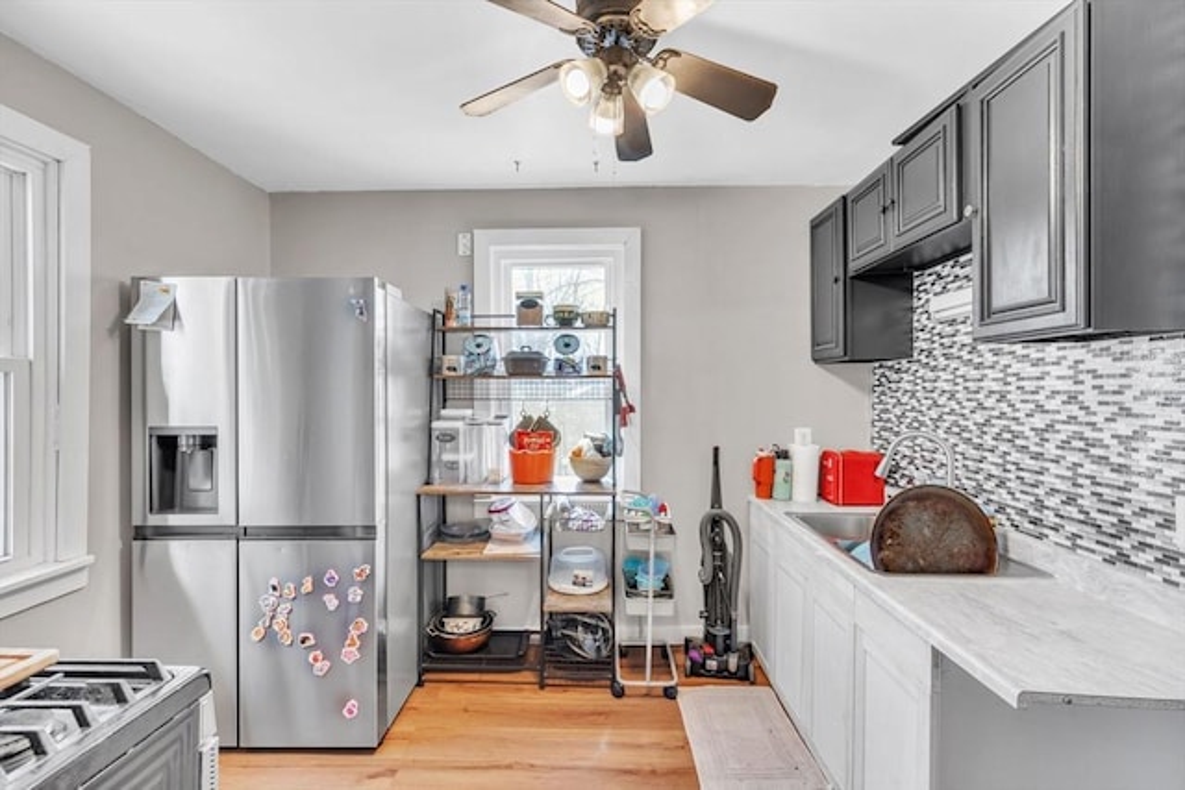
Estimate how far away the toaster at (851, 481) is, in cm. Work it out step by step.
Edge pixels: (819, 482), (885, 483)
Actual size ≈ 30.5 cm
Apparent size = √((885 − 819)² + (483 − 482)²) = 66 px
Focal length ≈ 610 px
Distance = focal length × actual size / apparent size = 610 × 30.5 / 66 = 281.9 cm
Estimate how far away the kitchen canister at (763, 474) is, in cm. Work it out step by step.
Edge pixels: (764, 450), (761, 499)
Actual size ≈ 24.7 cm
Apparent size = √((764 − 761)² + (499 − 450)²) = 49 px
Distance = focal length × actual size / apparent size = 610 × 24.7 / 49 = 307.5 cm
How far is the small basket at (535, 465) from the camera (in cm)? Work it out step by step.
Edge pixels: (509, 467), (554, 467)
Actual size ≈ 21.3 cm
Apparent size = 554 − 509 = 45 px
Distance = focal length × actual size / apparent size = 610 × 21.3 / 45 = 288.7 cm
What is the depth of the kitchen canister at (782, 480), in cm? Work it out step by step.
Edge pixels: (784, 458), (782, 501)
Actual size ≈ 21.0 cm
Apparent size = √((784 − 782)² + (501 − 458)²) = 43 px
Distance = focal length × actual size / apparent size = 610 × 21.0 / 43 = 297.9 cm
